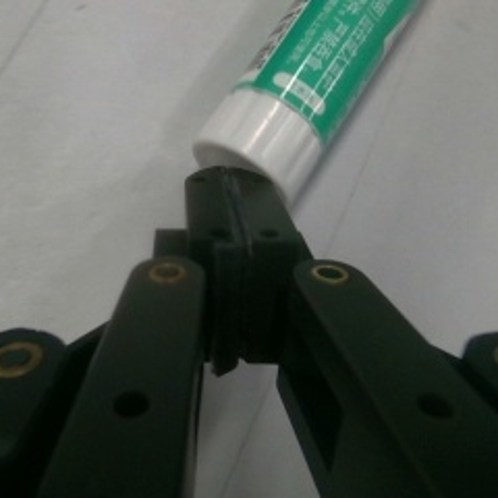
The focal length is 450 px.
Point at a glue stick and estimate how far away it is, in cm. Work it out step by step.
Location: (268, 131)
Opposite edges: (260, 52), (350, 109)
Apparent size = √((350 − 260)² + (109 − 52)²) = 107 px
Actual size ≈ 2.3 cm
Depth = focal length × actual size ÷ apparent size = 450 × 2.3 ÷ 107 = 9.7 cm
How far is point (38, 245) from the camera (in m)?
0.11
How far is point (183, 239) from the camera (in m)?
0.08
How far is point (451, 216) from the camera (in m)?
0.12
